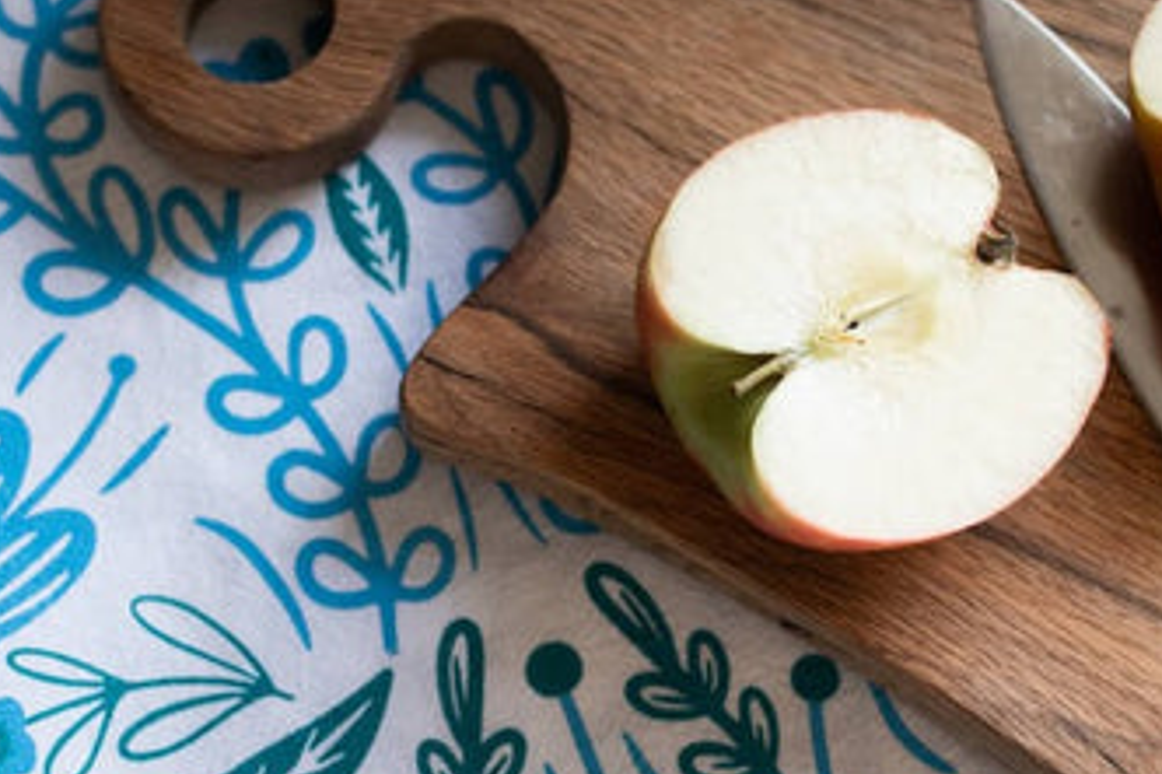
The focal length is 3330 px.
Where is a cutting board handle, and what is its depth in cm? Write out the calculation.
Position in the image: (351, 54)
Edge pixels: (99, 40), (558, 8)
Size in the image = sqrt((558 - 99)**2 + (40 - 8)**2) = 460 px
Real size ~ 7.5 cm
Distance = focal length * real size / size in the image = 3330 * 7.5 / 460 = 54.3 cm
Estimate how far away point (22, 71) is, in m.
0.556
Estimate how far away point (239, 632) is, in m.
0.530
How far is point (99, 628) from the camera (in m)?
0.530
